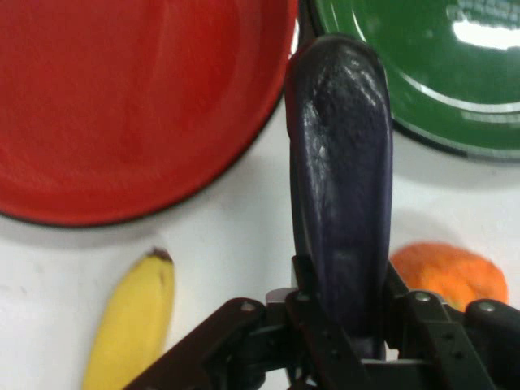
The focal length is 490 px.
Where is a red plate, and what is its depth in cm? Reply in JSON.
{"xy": [123, 105], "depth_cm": 29.9}
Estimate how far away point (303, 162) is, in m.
0.150
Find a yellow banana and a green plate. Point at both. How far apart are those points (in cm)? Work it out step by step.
Yellow banana: pixel (134, 320), depth ≈ 26.7 cm
Green plate: pixel (439, 66), depth ≈ 28.9 cm
Gap across the image ≈ 22.4 cm
Depth gap = 28.9 − 26.7 = 2.2 cm
Distance = √(gap across the image² + depth gap²) = √(22.4² + 2.2²) = 22.5 cm
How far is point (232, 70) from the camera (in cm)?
29.6
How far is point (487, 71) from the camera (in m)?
0.287
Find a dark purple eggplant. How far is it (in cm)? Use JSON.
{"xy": [341, 186], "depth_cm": 15.0}
